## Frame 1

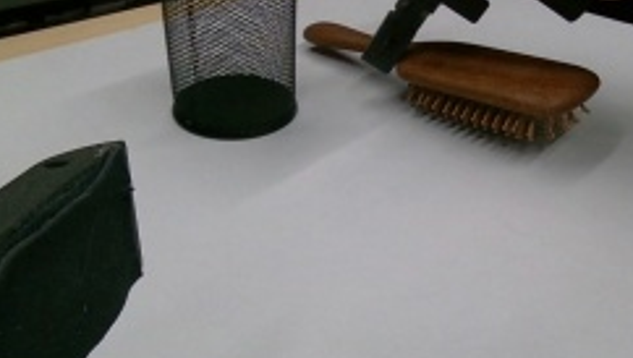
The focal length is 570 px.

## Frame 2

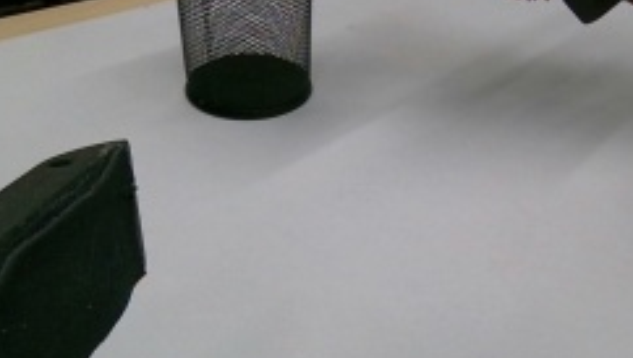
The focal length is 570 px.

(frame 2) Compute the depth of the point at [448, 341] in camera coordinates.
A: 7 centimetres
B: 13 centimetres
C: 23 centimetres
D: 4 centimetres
C
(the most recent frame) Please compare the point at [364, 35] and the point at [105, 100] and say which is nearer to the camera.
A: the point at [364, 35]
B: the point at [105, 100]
B
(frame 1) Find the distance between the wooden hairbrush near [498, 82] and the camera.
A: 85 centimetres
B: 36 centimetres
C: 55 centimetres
B
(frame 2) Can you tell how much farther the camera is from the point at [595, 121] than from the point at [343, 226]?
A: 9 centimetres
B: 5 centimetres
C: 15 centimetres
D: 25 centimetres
A
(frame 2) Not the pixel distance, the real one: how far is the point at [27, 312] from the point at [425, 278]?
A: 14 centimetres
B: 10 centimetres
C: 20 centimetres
C
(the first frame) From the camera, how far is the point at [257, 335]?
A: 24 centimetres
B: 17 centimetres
A
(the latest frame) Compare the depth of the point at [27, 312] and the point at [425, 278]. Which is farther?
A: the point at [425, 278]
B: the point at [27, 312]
A
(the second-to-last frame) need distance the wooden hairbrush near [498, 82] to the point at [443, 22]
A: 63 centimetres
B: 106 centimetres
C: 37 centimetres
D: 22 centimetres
D
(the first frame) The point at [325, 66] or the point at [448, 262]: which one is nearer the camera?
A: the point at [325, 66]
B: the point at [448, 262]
B
